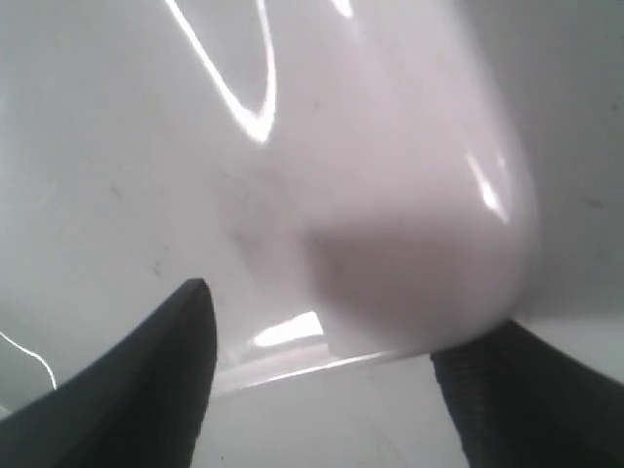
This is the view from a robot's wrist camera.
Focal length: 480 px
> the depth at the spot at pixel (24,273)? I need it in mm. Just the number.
189
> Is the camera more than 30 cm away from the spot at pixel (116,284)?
No
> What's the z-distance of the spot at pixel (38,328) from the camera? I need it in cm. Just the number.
20.8
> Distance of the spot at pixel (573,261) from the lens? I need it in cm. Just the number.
11.4
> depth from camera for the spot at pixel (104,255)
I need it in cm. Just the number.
16.9
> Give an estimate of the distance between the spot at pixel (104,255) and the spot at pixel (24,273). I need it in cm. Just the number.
4.5
